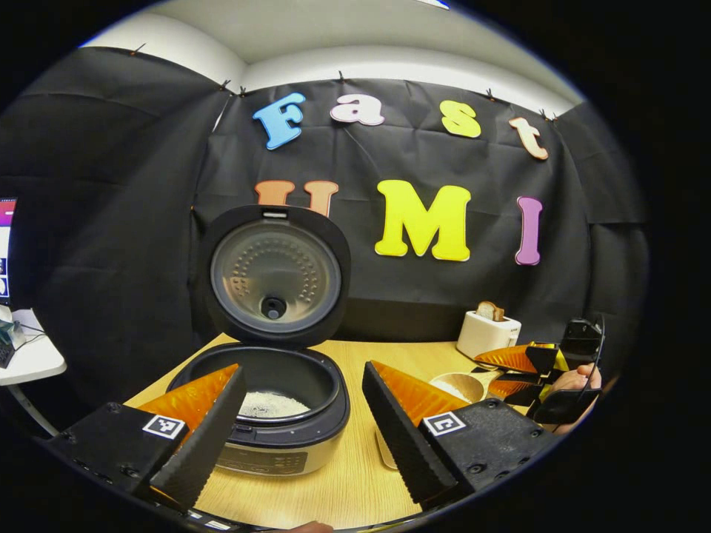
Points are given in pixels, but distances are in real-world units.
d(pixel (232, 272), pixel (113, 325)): 67.9 centimetres
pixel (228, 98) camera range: 78.5 centimetres
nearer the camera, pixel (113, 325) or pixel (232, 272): pixel (232, 272)
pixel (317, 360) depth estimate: 30.3 centimetres
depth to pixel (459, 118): 71.4 centimetres
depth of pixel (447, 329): 79.5 centimetres
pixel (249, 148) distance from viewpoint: 78.4 centimetres
